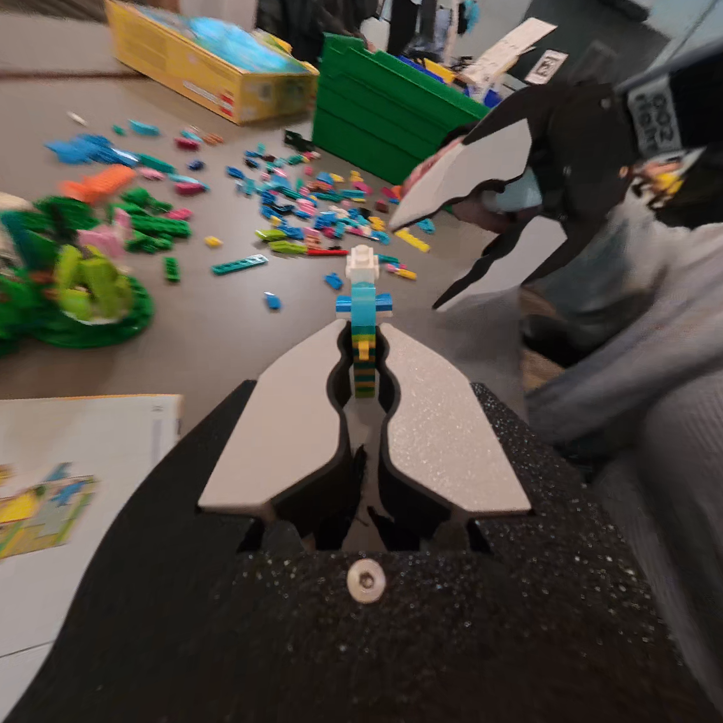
Q1. i need the depth for the surface at <595, 394>
Report lengths in meters. Roughly is fine.
A1. Depth: 0.31 metres.

Q2. Camera distance of the surface at <100, 280>? Report lengths in meters. Roughly is fine.
A2. The depth is 0.16 metres.

Q3. How far back from the lens is the surface at <659, 262>? Report lengths in meters. Roughly is fine.
A3. It's about 0.28 metres away.

Q4. How far from the camera would you say the surface at <656, 165> is? Report lengths in meters. Roughly is fine.
A4. 3.11 metres or so.

Q5. How far into the scene is the surface at <343, 222>, counting from the camera? Report lengths in meters. Roughly is fine.
A5. 0.37 metres from the camera.

